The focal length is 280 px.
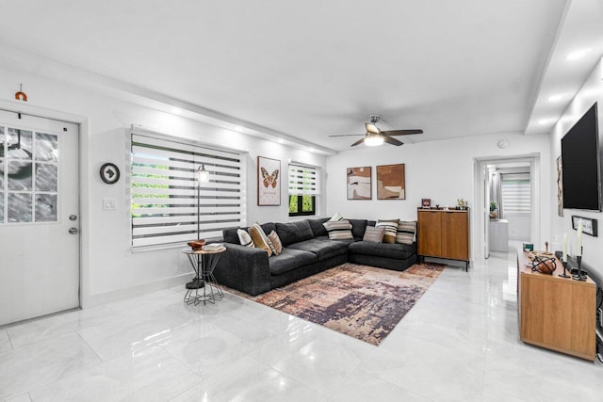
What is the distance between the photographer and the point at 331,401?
1.66 meters

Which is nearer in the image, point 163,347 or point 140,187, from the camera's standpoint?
point 163,347

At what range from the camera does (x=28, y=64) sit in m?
2.56

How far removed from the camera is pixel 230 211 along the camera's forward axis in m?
4.73

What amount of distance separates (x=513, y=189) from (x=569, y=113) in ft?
19.6

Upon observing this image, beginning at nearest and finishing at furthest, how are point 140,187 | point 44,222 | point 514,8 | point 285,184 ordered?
point 514,8
point 44,222
point 140,187
point 285,184

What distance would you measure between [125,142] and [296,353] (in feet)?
10.3

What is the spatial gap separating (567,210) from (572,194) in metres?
0.70

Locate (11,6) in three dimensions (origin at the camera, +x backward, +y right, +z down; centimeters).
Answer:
(-191, -200, -134)

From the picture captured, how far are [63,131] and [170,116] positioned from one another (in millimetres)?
1201

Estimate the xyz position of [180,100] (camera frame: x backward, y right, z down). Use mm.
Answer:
(-3574, -1566, -1304)

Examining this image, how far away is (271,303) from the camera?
324cm

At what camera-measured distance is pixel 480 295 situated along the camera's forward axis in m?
3.59

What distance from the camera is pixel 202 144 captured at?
4242mm

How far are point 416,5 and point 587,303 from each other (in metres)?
2.52

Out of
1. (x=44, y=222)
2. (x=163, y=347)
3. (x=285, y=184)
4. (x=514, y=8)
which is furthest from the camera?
(x=285, y=184)

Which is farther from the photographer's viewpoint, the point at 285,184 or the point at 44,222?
the point at 285,184

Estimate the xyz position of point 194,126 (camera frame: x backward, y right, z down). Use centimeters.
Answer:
(-416, -161, -112)

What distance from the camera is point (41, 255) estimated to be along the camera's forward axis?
290cm

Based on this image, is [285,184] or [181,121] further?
[285,184]

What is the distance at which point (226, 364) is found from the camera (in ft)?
6.65

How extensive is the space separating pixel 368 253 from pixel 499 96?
311 cm

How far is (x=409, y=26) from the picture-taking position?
2.08m
